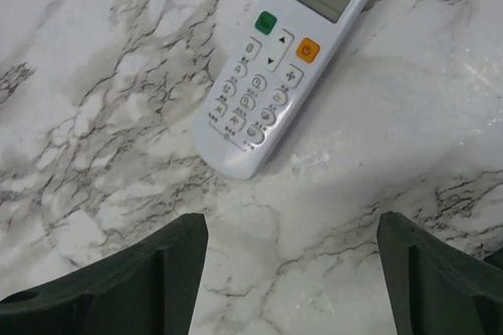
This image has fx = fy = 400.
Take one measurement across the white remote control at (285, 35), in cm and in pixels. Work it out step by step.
Physical size: about 4.2 cm
Endpoints: (257, 18), (328, 62)
Size in the image = sqrt((328 - 257)^2 + (62 - 18)^2) = 84 px
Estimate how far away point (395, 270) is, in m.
0.124
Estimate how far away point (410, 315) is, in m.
0.107
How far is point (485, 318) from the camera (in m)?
0.063
